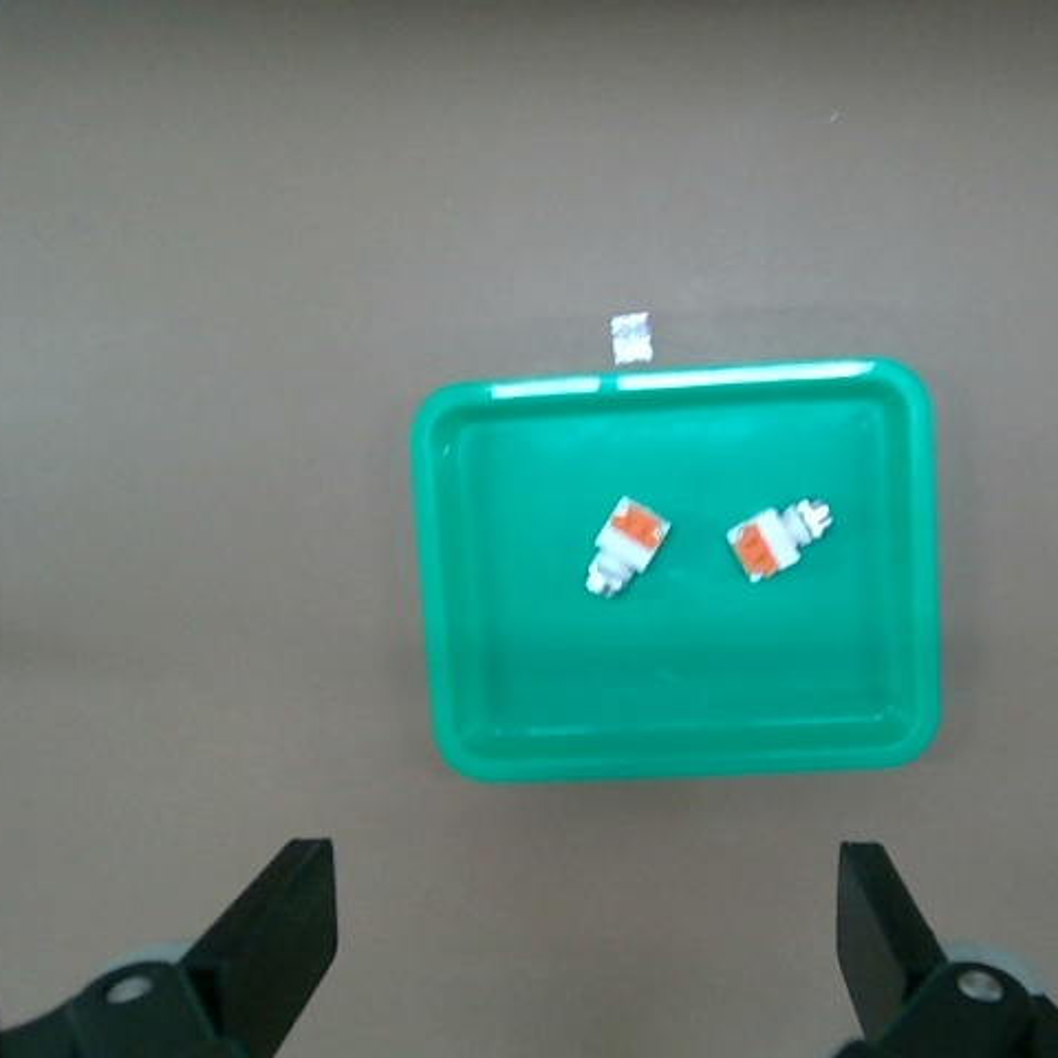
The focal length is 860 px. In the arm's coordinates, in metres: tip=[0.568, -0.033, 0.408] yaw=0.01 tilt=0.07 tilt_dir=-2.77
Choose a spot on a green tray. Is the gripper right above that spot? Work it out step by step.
Green tray: at (671, 378)
Spot straight below the gripper: (669, 561)
Error right in the picture ~ 0.004 m
Error up in the picture ~ 0.120 m
Picture right, in the arm's axes = (cos(yaw), sin(yaw)) = (cos(0.01), sin(0.01)) = (1.000, 0.010)
Picture up, in the arm's axes = (-sin(yaw), cos(yaw)) = (-0.010, 1.000)
Move = error right * picture right + error up * picture up = 0.004 * (1.000, 0.010) + 0.120 * (-0.010, 1.000) = (0.003, 0.120) m
Goal = tip + move = (0.568, -0.033) + (0.003, 0.120) = (0.571, 0.087) m
Length of the move = sqrt(0.003**2 + 0.120**2) = 0.120 m
Lined up (within 0.02 m)? 0.120 >= 0.02, so no
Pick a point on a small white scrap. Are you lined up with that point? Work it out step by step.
Small white scrap: at (629, 336)
Spot straight below the gripper: (669, 561)
Error right in the picture ~ -0.024 m
Error up in the picture ~ 0.149 m
Picture right, in the arm's axes = (cos(yaw), sin(yaw)) = (cos(0.01), sin(0.01)) = (1.000, 0.010)
Picture up, in the arm's axes = (-sin(yaw), cos(yaw)) = (-0.010, 1.000)
Move = error right * picture right + error up * picture up = -0.024 * (1.000, 0.010) + 0.149 * (-0.010, 1.000) = (-0.025, 0.149) m
Goal = tip + move = (0.568, -0.033) + (-0.025, 0.149) = (0.543, 0.116) m
Length of the move = sqrt((-0.025)**2 + 0.149**2) = 0.151 m
Lined up (within 0.02 m)? 0.151 >= 0.02, so no
